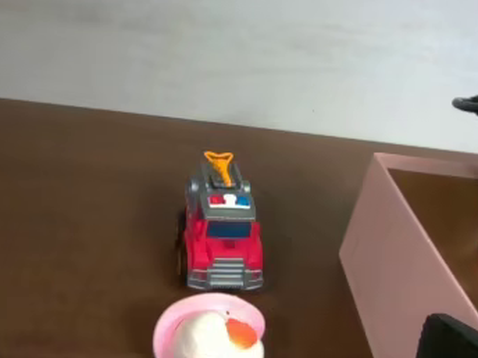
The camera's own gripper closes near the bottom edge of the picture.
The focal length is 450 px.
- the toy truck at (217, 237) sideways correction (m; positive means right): +0.007
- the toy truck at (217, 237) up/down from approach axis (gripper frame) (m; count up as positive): -0.103
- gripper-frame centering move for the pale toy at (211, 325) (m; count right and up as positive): +0.003, -0.110
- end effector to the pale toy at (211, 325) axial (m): 0.120
